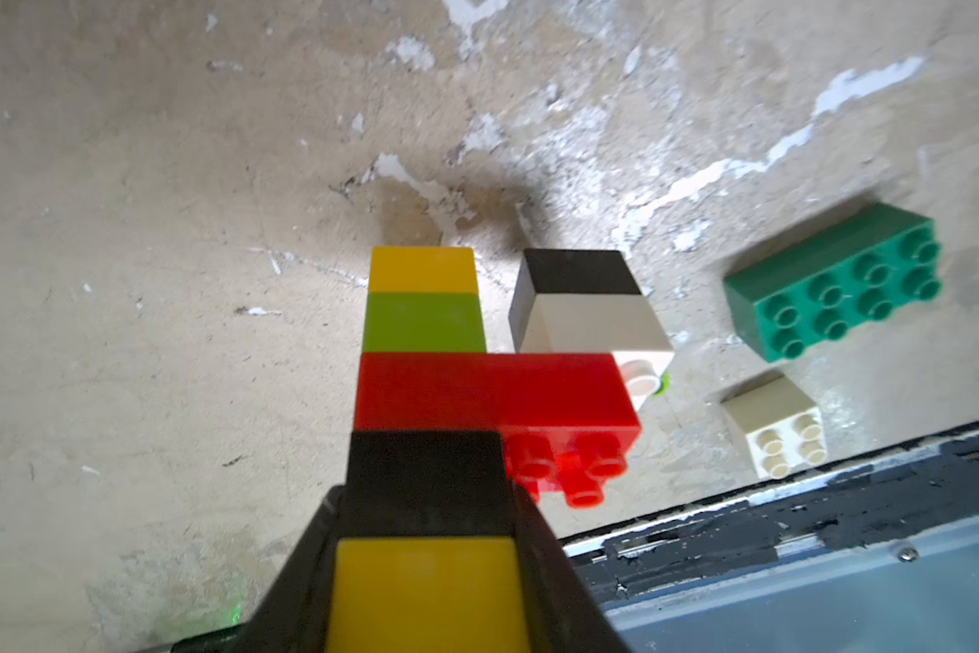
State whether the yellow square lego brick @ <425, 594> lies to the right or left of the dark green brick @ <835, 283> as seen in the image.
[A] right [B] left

B

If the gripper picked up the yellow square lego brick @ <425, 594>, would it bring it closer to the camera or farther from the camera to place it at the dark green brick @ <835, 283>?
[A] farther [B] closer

A

